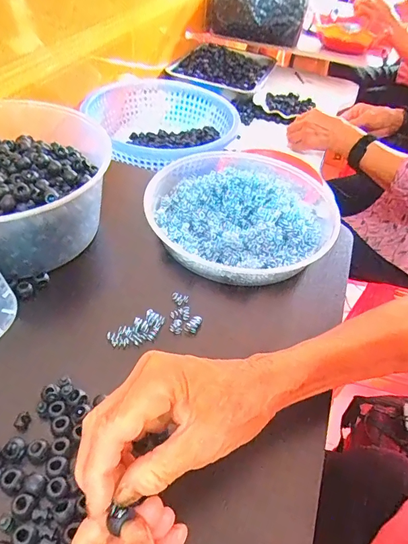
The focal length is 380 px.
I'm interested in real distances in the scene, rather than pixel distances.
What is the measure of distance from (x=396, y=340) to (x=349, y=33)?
103.7 centimetres

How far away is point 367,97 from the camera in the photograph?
1349 millimetres

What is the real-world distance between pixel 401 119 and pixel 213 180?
0.562 metres

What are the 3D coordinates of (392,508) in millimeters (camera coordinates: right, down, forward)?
(195, 245, 397)

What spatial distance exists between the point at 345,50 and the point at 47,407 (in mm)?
1168

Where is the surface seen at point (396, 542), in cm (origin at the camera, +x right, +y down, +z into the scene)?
(17.8, 25.1, 35.6)

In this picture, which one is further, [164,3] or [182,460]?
[164,3]

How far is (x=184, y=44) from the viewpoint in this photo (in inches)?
47.58

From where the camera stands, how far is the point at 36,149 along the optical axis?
44.7 centimetres

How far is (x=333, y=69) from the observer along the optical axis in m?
1.122

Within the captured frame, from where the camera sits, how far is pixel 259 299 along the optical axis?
0.420 metres

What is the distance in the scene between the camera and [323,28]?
42.80 inches

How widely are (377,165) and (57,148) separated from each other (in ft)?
1.914

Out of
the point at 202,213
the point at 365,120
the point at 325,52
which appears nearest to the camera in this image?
the point at 202,213

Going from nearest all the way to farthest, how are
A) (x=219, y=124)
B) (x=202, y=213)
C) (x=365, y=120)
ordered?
(x=202, y=213)
(x=219, y=124)
(x=365, y=120)

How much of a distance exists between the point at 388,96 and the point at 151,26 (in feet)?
2.779

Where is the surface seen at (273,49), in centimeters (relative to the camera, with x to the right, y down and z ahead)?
(19.8, -63.9, 110.1)

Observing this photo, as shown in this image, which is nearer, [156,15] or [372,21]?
[372,21]

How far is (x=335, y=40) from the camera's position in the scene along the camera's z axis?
1.052 m

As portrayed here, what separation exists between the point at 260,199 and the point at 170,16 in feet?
3.386

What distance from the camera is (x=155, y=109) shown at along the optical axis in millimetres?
816

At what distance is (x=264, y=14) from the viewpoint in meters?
1.070

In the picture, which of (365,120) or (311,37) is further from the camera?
(311,37)
